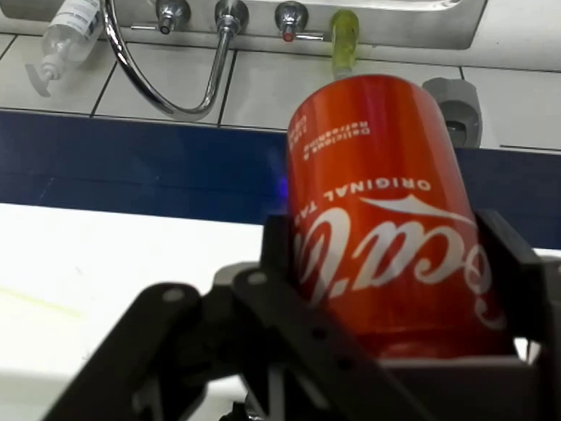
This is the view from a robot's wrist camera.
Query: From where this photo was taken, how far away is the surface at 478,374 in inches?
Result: 3.7 in
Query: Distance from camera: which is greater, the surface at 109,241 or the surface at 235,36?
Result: the surface at 235,36
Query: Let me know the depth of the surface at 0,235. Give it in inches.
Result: 12.2 in
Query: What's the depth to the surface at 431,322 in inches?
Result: 4.9 in
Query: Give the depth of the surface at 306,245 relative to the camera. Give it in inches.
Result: 5.9 in
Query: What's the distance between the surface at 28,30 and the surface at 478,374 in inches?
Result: 41.8 in
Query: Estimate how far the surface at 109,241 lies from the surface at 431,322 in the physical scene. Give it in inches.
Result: 8.8 in
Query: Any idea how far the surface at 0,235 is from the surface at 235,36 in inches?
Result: 26.7 in
